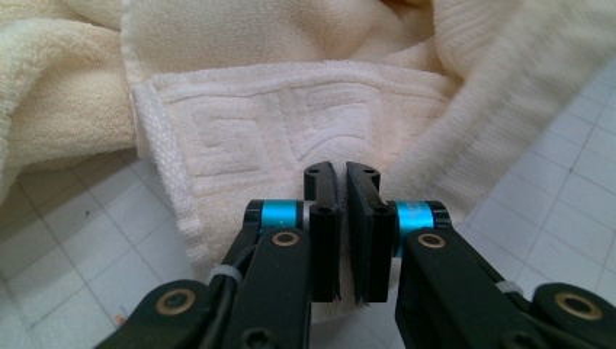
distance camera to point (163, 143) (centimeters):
10.9
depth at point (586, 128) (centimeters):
16.3
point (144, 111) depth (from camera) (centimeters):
11.3
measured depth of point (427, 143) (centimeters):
11.8
